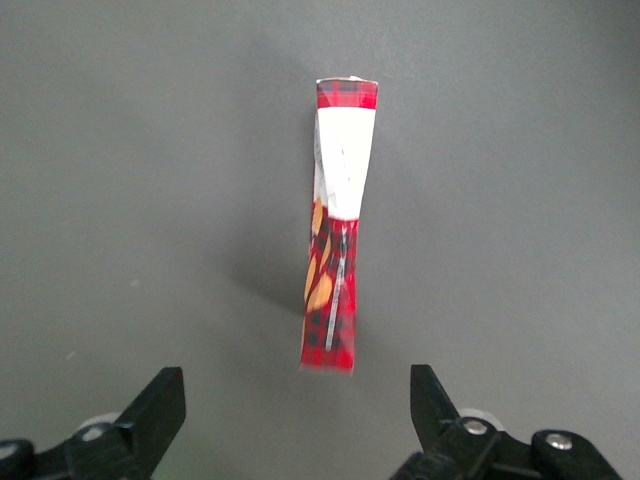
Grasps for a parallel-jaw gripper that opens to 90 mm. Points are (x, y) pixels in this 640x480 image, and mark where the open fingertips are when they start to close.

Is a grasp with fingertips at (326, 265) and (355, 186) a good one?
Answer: No

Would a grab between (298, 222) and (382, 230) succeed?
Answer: Yes

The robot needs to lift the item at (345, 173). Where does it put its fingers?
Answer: [[310, 227], [370, 232]]

